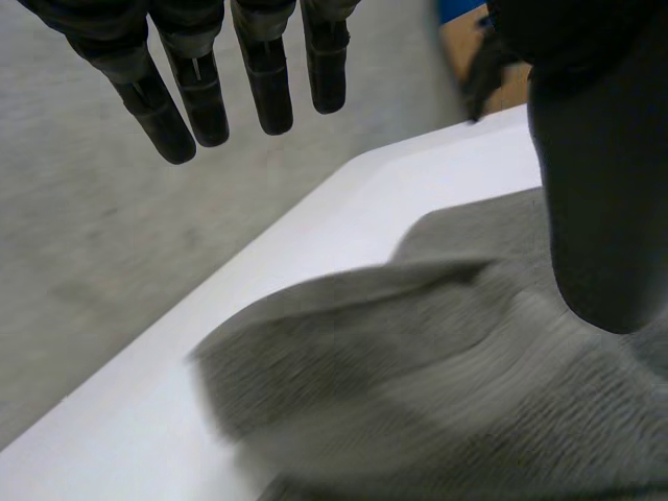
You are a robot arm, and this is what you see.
[request] Does the camera see point (370, 253) from a shorter distance than point (442, 61)? (yes/no)
[reply] yes
[request] how much behind point (58, 418) is point (366, 113)
Use centimetres.
[reply] 49.3
[request] Please tell me the depth of point (203, 238) as seen from the camera. Use centimetres.
[reply] 67.7
